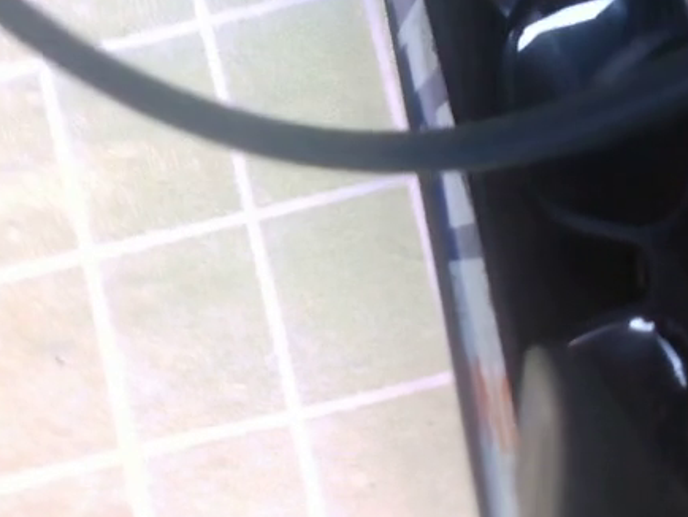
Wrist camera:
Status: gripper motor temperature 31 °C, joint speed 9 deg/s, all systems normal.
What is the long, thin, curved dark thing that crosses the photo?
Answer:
It looks like a cable or a tube.
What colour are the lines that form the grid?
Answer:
White, slightly pinkish
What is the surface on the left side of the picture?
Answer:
A tiled surface
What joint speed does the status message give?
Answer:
The joint speed is 9 deg/s.
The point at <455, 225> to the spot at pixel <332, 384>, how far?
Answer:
4.6cm.
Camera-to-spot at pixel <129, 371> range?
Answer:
21.7cm.
